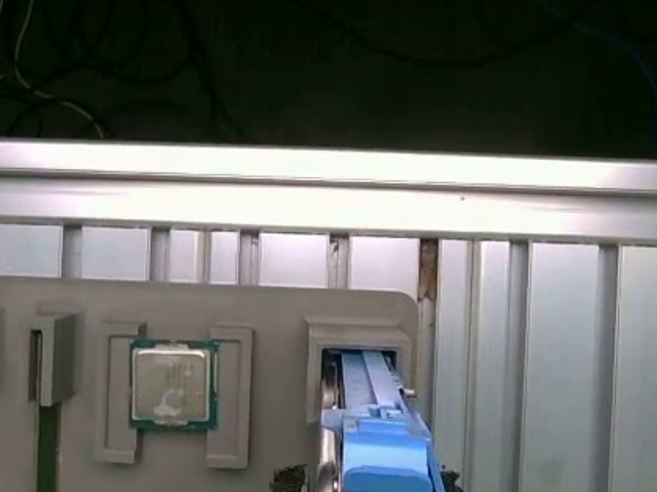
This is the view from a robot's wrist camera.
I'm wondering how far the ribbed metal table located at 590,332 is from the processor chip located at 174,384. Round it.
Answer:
18 cm
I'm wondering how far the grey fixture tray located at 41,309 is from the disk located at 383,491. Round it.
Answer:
20 cm
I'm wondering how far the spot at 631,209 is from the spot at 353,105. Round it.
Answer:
86 cm
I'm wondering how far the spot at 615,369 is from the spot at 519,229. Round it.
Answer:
8 cm
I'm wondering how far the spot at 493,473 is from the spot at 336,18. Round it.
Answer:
97 cm
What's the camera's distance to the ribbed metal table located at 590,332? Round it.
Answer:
28 cm
